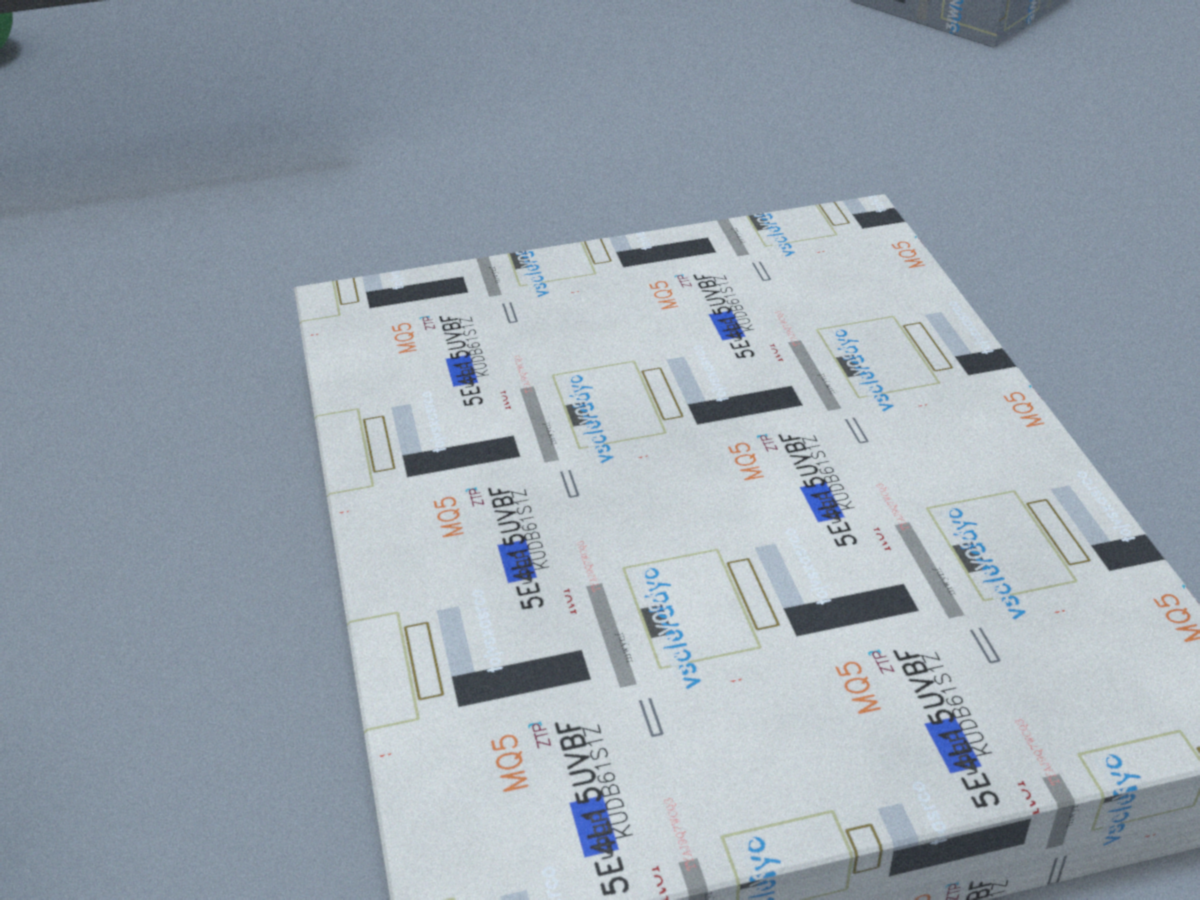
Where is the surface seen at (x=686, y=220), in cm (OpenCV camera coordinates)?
(3.0, -7.9, 50.3)

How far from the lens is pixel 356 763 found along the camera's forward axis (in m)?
0.332

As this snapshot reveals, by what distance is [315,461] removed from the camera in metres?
0.412

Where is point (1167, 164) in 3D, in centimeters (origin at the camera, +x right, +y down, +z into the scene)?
(20.3, -10.2, 52.2)

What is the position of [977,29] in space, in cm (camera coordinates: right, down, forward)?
(15.4, -17.2, 59.6)

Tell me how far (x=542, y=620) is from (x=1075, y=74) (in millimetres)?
372

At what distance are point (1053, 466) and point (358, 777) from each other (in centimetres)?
18.2

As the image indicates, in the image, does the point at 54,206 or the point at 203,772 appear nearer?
the point at 203,772

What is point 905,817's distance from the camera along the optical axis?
0.928ft

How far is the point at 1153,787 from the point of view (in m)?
0.288

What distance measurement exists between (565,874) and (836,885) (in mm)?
53

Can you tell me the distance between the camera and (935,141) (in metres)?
0.539

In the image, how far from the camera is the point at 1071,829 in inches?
11.45

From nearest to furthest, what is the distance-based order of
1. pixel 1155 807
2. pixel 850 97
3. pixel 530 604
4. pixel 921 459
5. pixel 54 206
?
pixel 1155 807, pixel 530 604, pixel 921 459, pixel 54 206, pixel 850 97

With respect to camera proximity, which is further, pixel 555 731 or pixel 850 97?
pixel 850 97

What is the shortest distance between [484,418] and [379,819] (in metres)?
0.123

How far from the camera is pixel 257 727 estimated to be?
34.1 cm

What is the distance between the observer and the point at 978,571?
0.332 m

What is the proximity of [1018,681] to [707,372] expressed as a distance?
123 millimetres

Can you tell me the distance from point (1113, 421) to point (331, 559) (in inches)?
8.76

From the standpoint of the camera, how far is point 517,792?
0.290 metres

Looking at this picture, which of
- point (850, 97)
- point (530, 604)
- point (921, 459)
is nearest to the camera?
point (530, 604)
